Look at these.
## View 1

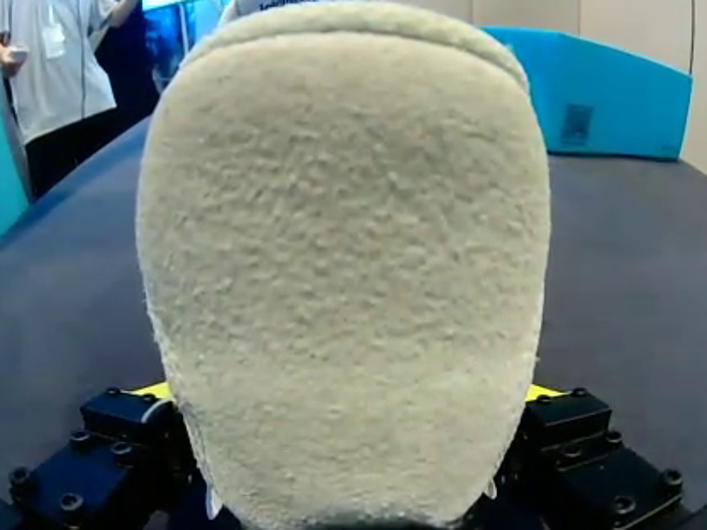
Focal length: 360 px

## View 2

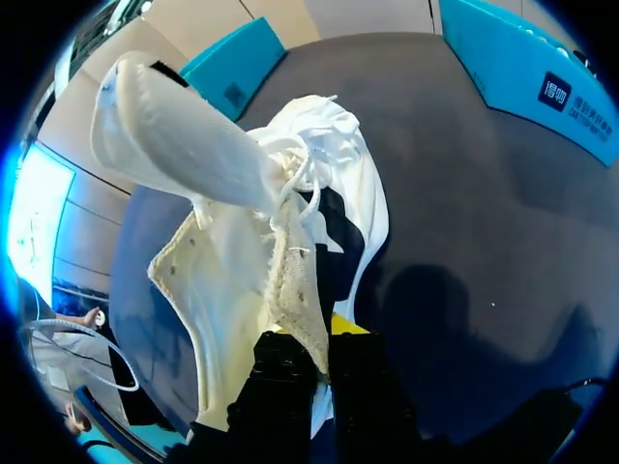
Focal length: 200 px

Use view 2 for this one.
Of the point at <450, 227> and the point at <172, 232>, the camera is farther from the point at <172, 232>.
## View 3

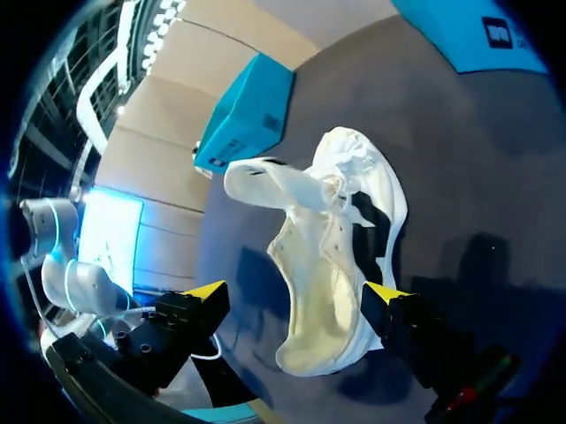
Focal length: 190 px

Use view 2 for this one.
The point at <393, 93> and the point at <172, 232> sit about 41.0 centimeters from each other.
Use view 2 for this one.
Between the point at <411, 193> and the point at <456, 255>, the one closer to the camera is the point at <456, 255>.
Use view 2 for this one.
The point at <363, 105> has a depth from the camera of 22.1 centimeters.
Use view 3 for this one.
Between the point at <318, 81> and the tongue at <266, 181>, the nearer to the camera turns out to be the tongue at <266, 181>.
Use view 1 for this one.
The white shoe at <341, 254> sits 5.0 centimeters from the camera.
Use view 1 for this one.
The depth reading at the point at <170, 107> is 4.8 centimeters.
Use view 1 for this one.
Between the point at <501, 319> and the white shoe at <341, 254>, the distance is 2.9 centimeters.
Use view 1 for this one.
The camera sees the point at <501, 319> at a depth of 5.5 centimeters.
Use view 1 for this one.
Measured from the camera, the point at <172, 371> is 5.8 centimeters away.
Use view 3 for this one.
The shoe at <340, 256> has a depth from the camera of 13.0 centimeters.
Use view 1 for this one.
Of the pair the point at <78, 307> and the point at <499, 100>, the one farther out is the point at <78, 307>.
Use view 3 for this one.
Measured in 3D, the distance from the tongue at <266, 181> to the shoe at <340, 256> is 7.8 centimeters.
